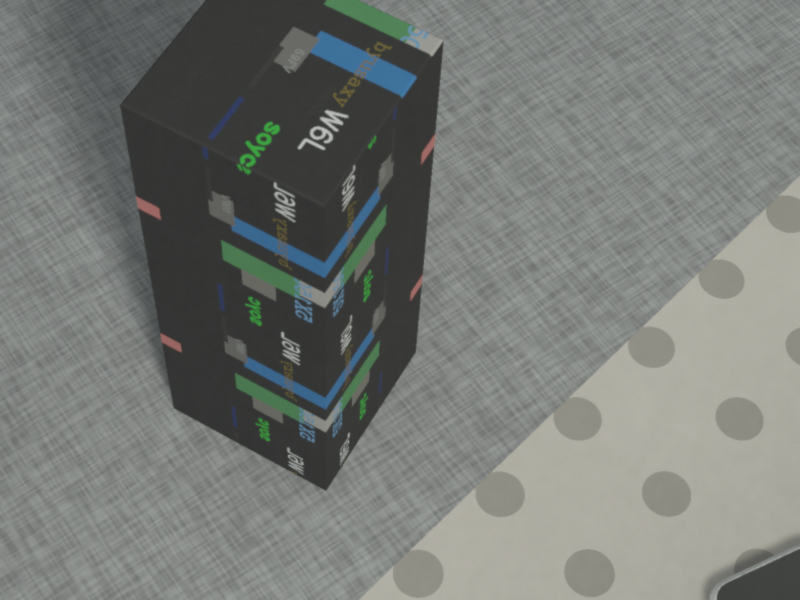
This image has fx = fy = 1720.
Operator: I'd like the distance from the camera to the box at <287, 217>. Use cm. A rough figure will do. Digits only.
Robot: 51
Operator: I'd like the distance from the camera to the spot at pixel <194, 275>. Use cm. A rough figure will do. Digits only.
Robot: 58
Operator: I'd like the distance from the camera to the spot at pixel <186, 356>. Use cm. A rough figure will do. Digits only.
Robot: 64
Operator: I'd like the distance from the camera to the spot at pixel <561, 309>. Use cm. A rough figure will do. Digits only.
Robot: 72
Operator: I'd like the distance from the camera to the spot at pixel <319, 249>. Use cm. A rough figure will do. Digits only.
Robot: 52
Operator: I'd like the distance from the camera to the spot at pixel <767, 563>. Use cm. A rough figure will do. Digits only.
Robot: 65
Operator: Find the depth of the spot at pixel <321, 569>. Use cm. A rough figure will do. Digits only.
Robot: 65
